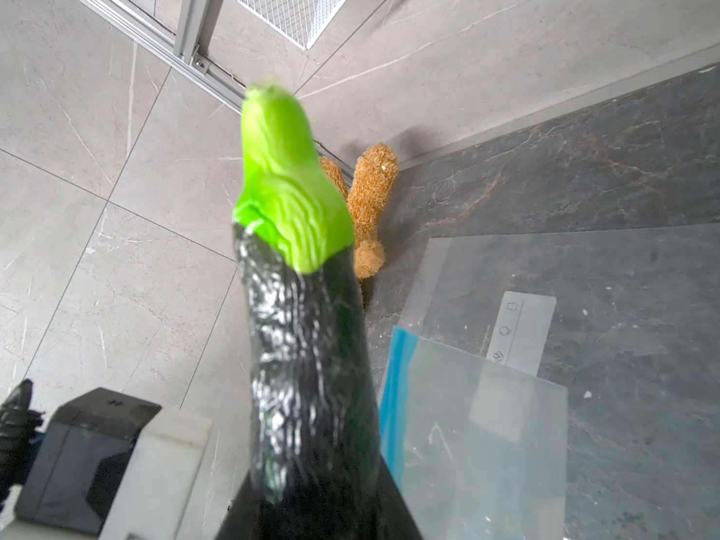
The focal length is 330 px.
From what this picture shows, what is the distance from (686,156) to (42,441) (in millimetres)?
462

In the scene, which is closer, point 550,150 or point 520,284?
point 520,284

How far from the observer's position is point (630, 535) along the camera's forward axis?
9.89 inches

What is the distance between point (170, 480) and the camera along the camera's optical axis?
0.091 m

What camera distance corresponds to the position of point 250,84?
0.621m

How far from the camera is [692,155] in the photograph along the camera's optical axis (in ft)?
1.036

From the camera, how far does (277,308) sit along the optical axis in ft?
0.201

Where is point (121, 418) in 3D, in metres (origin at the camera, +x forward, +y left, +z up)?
(0.095, 0.076, -0.044)

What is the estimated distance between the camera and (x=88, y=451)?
86 millimetres

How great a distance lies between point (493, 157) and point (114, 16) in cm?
65.1

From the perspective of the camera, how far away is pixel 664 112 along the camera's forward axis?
345 mm

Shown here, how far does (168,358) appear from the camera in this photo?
583 mm

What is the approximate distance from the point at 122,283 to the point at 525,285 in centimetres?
62.2

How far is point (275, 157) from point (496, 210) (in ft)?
1.391

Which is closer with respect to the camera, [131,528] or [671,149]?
[131,528]

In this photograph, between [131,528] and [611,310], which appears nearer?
[131,528]

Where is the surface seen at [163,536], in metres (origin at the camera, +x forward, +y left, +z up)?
(0.088, 0.057, -0.072)

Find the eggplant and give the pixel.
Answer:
[306,348]
